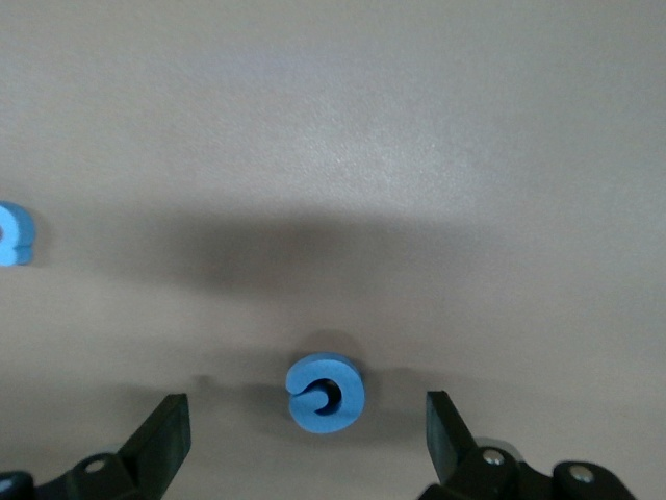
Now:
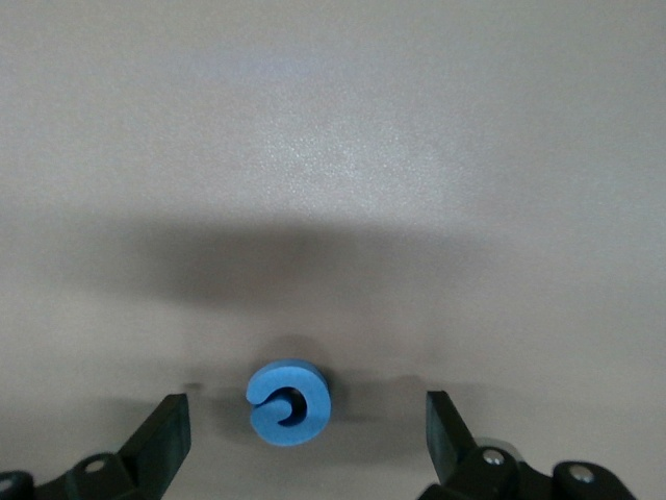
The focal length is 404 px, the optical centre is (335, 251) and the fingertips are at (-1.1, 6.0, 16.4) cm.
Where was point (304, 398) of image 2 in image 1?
[339, 389]
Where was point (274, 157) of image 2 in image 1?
[285, 151]
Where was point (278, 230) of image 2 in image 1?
[291, 221]
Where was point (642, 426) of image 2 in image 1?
[646, 424]
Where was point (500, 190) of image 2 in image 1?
[505, 186]
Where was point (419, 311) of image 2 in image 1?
[432, 306]
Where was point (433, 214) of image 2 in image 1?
[440, 208]
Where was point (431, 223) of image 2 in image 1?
[438, 217]
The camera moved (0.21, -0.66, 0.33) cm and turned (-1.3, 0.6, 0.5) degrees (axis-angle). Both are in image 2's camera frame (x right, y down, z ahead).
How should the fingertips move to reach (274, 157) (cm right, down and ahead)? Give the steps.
Match in image 1: (285, 151)
Lens distortion: small
With the camera's turn undone = (285, 151) rotated by (1.3, -0.6, -0.5) degrees = (279, 142)
Parallax in y = 142 - 157 = -15 px
Pixels from centre = 142 - 251 = -109 px
Depth = (focal length · move down - pixels from centre · move ahead) / parallax = (404 · (-0.66) - (-109) · 0.33) / (-15) = (-266.64 - (-35.97)) / (-15) = -230.67 / (-15) = 15.4 cm
Right of the camera = (x - centre x) · depth / focal length = (274 - 335) · 15.4 / 404 = -2.3 cm
Down from the camera = (y - centre y) · depth / focal length = (157 - 251) · 15.4 / 404 = -3.6 cm
Offset = (right, down, depth) - fingertips = (-2.3, -3.6, 15.4) - (-1.1, 6.0, 16.4) = (-1.2, -9.6, -1.0) cm
Would the fingertips close on that exact spot? no
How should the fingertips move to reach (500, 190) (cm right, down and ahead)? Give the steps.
Match in image 1: (505, 186)
Lens distortion: small
With the camera's turn undone = (505, 186) rotated by (1.3, -0.6, -0.5) degrees = (500, 175)
Parallax in y = 175 - 190 = -15 px
Pixels from centre = 175 - 251 = -76 px
Depth = (focal length · move down - pixels from centre · move ahead) / parallax = (404 · (-0.66) - (-76) · 0.33) / (-15) = (-266.64 - (-25.08)) / (-15) = -241.56 / (-15) = 16.1 cm
Right of the camera = (x - centre x) · depth / focal length = (500 - 335) · 16.1 / 404 = 6.6 cm
Down from the camera = (y - centre y) · depth / focal length = (190 - 251) · 16.1 / 404 = -2.4 cm
Offset = (right, down, depth) - fingertips = (6.6, -2.4, 16.1) - (-1.1, 6.0, 16.4) = (7.7, -8.4, -0.3) cm
Would the fingertips close on that exact spot? no
